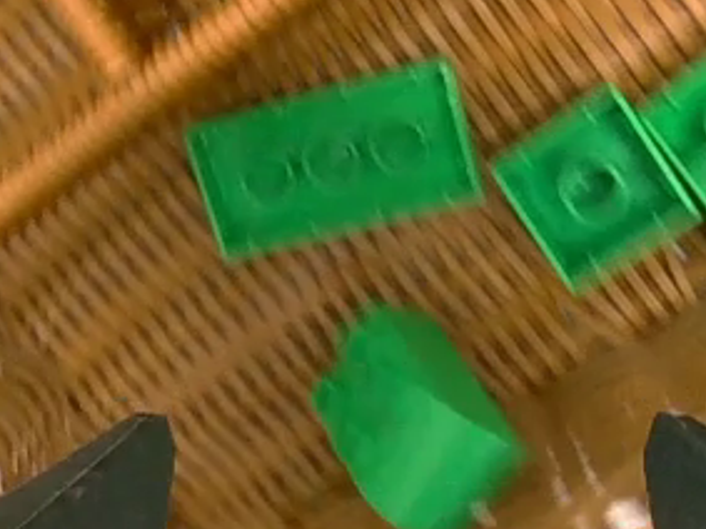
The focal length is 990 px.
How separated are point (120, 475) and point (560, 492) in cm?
11.0

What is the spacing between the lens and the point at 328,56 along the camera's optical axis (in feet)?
0.761

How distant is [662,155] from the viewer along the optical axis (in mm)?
199

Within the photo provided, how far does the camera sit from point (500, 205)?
0.766ft

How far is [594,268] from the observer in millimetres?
207

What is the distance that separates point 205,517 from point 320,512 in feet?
0.108

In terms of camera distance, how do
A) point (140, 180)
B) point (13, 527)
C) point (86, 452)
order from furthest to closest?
point (140, 180) > point (86, 452) > point (13, 527)

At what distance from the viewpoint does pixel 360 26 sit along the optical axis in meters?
0.229

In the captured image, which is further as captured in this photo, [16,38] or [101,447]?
[16,38]

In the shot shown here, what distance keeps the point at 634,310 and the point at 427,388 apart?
0.196 feet

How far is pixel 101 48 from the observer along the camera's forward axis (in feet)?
0.617

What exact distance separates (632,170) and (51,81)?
0.142 m

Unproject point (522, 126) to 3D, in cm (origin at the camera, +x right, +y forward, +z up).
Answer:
(4.0, 22.7, 3.2)

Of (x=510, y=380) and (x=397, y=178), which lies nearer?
(x=397, y=178)

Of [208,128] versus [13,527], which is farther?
[208,128]

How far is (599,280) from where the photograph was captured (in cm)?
23.4

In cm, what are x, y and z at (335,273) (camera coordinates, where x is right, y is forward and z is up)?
(-0.4, 24.6, -0.2)

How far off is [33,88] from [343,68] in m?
0.078

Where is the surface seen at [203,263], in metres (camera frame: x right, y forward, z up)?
(-0.038, 0.253, 0.000)

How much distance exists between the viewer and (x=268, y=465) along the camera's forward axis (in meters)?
0.263

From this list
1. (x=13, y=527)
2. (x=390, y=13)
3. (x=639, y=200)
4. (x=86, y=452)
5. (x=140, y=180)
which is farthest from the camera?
(x=140, y=180)

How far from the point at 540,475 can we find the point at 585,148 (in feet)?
0.236

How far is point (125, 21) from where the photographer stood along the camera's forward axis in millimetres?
194
